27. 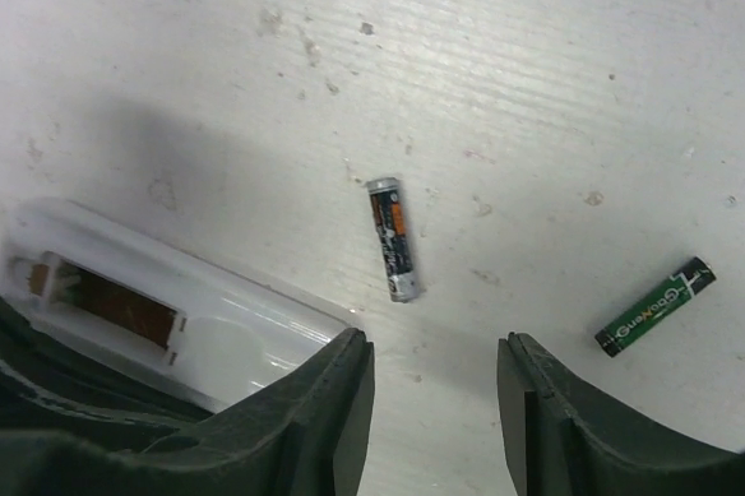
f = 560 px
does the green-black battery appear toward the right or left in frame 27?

Right

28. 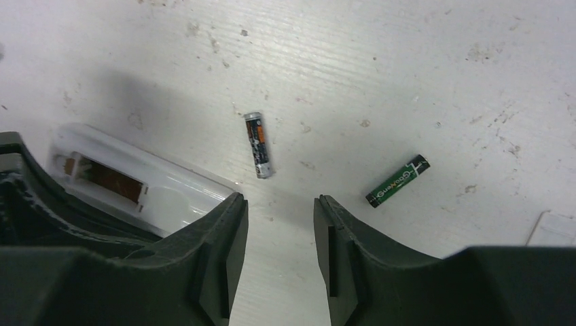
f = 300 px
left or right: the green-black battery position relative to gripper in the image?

Right

